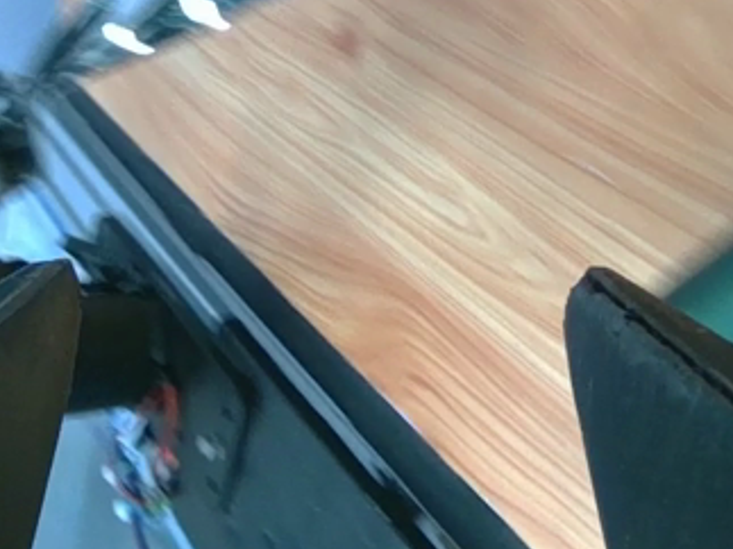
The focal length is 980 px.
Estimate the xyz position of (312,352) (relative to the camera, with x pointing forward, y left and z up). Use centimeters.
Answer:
(42.4, 2.4, -3.2)

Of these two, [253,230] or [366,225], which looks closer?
[366,225]

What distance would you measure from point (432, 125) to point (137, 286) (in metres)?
0.26

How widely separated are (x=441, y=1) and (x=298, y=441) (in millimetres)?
196

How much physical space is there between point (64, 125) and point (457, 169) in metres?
0.41

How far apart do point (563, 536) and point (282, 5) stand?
24.4 cm

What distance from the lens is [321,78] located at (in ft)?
1.30

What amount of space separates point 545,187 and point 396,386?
10.5cm

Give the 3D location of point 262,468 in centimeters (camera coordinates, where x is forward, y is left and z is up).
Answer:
(44.7, 4.8, -8.6)

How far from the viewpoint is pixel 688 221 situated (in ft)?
0.85

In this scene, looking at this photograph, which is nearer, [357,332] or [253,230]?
[357,332]

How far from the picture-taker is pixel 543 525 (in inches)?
12.27

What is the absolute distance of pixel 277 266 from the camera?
43.2cm

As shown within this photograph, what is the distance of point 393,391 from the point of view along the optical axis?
1.203 ft

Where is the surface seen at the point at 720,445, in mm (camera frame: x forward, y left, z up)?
(95, -33, -16)

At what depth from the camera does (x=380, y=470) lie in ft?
1.29

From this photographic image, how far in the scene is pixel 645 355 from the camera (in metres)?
0.12

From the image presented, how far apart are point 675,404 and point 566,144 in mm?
194

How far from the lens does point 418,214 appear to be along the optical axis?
349 mm

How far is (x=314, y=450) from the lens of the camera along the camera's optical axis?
0.41 metres
